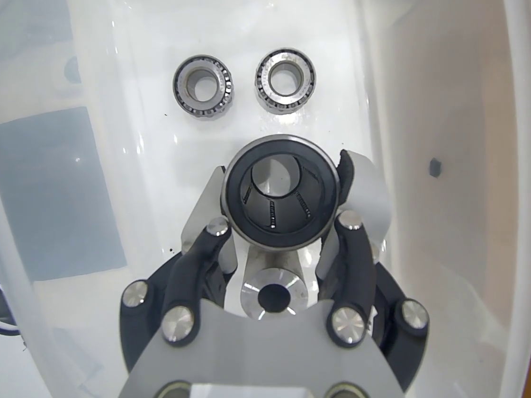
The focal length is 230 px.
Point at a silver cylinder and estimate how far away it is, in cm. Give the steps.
Location: (274, 292)
Endpoints: (243, 281), (307, 289)
Apparent size = √((307 − 243)² + (289 − 281)²) = 64 px
True size ≈ 3.5 cm
Depth = focal length × true size / apparent size = 230 × 3.5 / 64 = 12.6 cm
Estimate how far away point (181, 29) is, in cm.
15.0
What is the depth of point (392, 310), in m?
0.07
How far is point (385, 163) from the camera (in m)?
0.16
